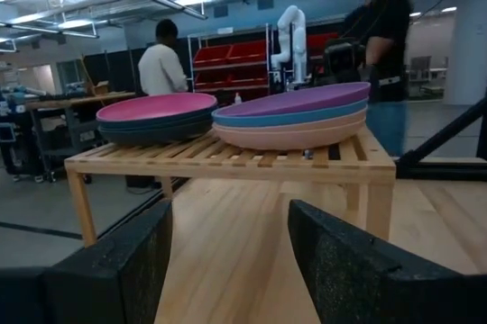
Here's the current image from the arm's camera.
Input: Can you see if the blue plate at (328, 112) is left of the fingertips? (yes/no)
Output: No
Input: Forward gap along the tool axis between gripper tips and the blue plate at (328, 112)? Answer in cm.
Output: Along the gripper's pointing direction, the blue plate at (328, 112) lies ahead of the fingertips by 21.1cm.
